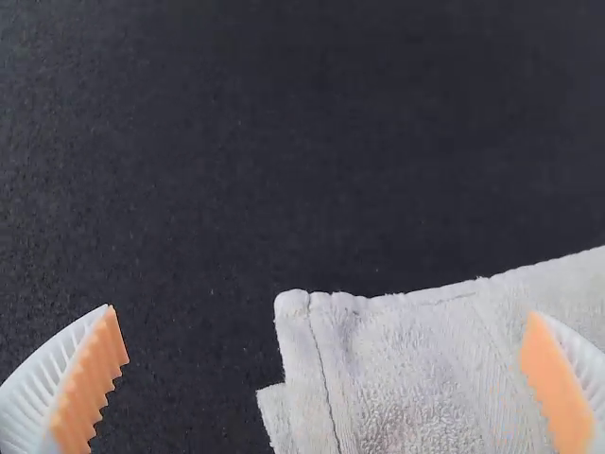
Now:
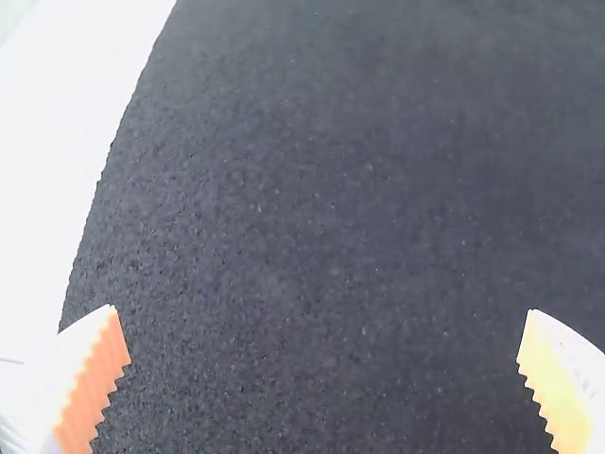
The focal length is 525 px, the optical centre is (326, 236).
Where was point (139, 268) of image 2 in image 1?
out of view
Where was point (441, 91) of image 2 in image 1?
out of view
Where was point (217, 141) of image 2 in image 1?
[16, 76]
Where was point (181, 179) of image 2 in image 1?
out of view
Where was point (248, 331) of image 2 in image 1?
[29, 254]
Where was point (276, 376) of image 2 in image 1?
[53, 296]
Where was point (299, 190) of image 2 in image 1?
[78, 105]
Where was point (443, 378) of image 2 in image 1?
[216, 278]
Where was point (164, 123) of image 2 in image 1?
out of view
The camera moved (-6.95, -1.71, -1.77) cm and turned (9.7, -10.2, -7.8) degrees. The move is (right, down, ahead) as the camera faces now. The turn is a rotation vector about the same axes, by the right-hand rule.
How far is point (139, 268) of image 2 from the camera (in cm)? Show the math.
In image 1: out of view, so can't triangulate
Depth by eye ≈ 28.0 cm
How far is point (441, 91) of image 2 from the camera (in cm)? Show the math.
In image 1: out of view, so can't triangulate
Depth by eye ≈ 37.0 cm
